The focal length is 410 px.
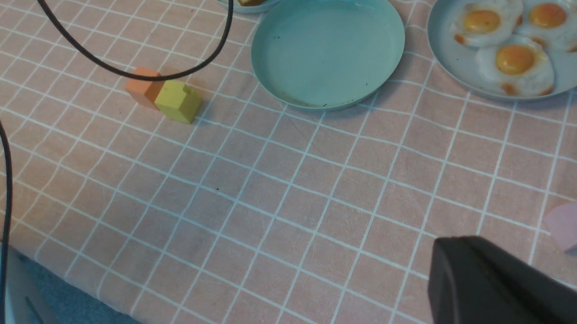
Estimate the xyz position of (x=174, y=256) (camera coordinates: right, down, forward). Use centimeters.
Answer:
(-13.1, 9.3, 43.8)

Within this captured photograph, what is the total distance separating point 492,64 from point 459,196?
0.529ft

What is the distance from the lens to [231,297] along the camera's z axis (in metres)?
0.407

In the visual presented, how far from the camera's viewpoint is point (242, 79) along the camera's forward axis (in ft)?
1.708

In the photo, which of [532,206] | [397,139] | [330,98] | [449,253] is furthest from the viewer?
[330,98]

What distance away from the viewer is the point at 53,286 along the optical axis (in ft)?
4.142

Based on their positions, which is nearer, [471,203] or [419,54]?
[471,203]

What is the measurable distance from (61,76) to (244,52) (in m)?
0.271

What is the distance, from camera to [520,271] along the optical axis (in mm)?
92

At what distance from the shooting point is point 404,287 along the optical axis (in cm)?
37.9

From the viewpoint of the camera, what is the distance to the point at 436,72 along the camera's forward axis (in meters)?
0.471

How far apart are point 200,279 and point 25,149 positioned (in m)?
0.319

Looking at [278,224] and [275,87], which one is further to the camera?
[275,87]

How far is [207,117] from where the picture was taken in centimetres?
50.7

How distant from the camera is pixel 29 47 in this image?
625 millimetres

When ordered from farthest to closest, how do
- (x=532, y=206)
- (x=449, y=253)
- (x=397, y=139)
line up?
(x=397, y=139) → (x=532, y=206) → (x=449, y=253)

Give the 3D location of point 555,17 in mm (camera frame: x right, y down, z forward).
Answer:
(291, -171, 461)

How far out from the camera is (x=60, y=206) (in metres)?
0.493

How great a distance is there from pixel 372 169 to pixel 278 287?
155 mm

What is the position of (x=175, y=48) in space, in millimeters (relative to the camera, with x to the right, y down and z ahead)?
(-167, -166, 565)

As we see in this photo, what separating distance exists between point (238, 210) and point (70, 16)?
1.459ft

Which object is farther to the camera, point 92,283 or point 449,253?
point 92,283

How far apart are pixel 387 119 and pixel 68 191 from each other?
0.391 metres
